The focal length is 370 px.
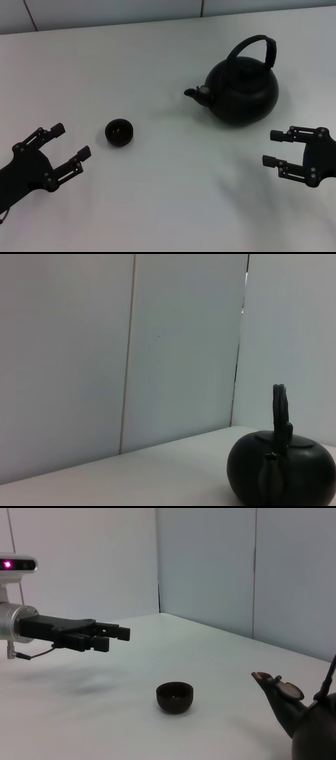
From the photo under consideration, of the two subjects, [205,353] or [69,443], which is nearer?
[69,443]

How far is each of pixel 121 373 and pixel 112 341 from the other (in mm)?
56

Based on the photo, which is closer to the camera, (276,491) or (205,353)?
(276,491)

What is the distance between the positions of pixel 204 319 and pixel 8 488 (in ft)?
1.637

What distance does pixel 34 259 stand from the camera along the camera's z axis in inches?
18.22

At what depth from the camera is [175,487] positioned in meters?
0.505

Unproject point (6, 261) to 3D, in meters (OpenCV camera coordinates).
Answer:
(-0.192, -0.141, 0.436)

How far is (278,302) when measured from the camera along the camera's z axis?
0.868 metres

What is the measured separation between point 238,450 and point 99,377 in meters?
0.244

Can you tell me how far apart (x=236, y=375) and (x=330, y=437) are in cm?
25.9

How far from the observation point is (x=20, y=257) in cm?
44.9

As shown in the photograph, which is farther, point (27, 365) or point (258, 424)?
point (258, 424)

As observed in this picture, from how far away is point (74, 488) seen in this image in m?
0.476

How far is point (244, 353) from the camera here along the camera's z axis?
3.036ft

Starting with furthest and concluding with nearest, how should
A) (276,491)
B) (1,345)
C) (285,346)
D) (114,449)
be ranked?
(285,346), (114,449), (1,345), (276,491)

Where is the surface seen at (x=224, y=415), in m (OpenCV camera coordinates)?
(0.141, 0.089, 0.917)

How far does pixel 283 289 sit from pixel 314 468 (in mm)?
551

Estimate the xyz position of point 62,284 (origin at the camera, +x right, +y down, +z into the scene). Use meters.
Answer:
(-0.143, -0.129, 0.498)

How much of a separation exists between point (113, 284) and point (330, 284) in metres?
0.496

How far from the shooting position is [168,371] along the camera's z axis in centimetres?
70.7

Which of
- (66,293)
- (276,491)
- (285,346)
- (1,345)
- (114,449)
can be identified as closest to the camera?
(276,491)

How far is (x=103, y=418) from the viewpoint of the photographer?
1.939ft

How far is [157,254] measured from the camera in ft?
2.090
